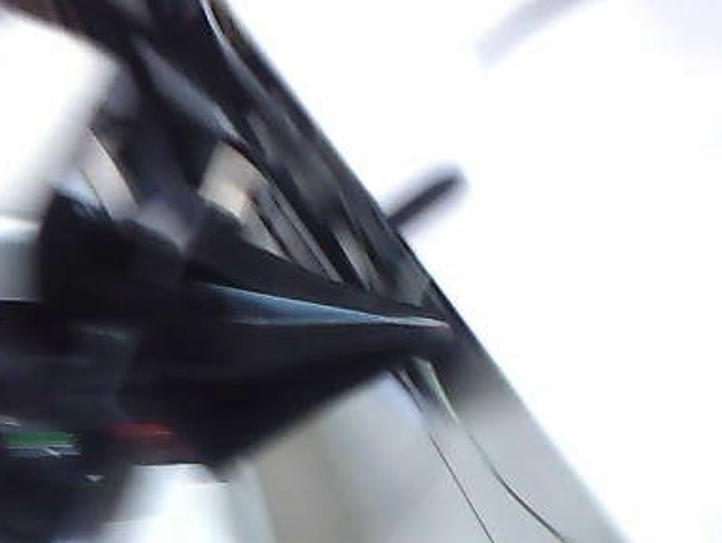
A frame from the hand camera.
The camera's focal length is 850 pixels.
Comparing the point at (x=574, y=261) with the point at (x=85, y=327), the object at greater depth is the point at (x=574, y=261).
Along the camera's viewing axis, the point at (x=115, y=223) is 0.249 m out.
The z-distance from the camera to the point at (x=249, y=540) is 0.390 m.
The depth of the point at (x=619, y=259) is 0.387 m.
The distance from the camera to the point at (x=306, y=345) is 0.247 m.
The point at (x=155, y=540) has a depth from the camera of 0.421 m.
